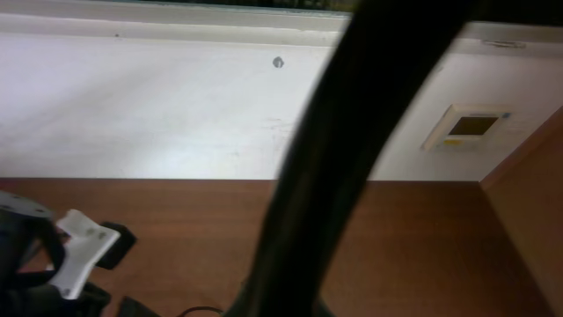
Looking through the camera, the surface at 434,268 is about 61.0cm away.
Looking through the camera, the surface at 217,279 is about 55.8cm away.
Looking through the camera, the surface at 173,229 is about 61.3cm away.
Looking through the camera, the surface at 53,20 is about 39.5cm away.
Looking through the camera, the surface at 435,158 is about 67.8cm away.
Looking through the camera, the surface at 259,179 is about 70.9cm away.
